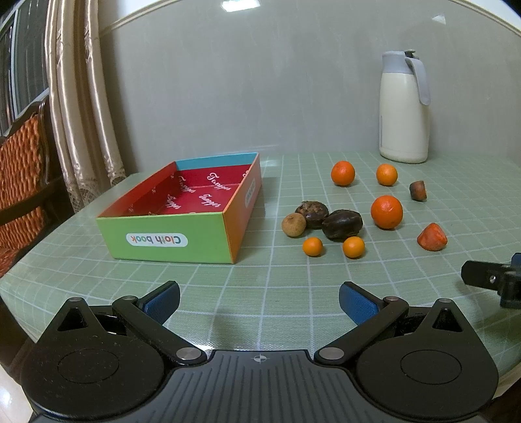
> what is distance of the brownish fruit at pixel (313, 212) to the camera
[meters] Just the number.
0.271
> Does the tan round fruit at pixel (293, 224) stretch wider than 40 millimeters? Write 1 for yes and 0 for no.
0
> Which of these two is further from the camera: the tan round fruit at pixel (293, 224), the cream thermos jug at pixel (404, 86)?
cream thermos jug
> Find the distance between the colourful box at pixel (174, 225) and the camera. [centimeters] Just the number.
21.9
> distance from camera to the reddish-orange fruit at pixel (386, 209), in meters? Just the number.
0.242
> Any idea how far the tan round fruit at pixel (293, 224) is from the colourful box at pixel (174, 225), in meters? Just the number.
0.122
